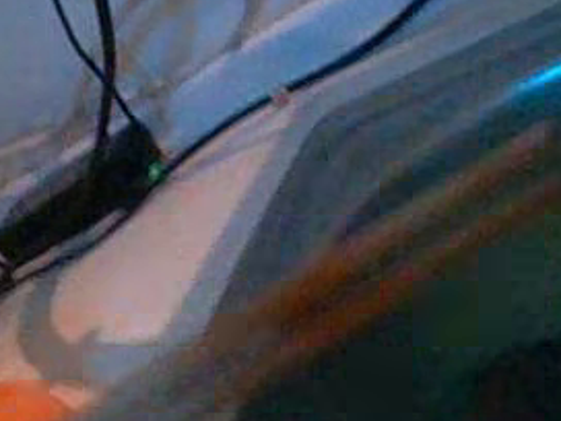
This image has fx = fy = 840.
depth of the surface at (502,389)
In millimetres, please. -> 96
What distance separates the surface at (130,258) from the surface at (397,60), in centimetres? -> 16.9
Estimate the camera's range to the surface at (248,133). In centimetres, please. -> 47.3
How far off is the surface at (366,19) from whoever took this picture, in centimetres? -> 44.4
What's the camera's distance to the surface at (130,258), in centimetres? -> 44.6
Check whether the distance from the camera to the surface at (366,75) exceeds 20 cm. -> yep
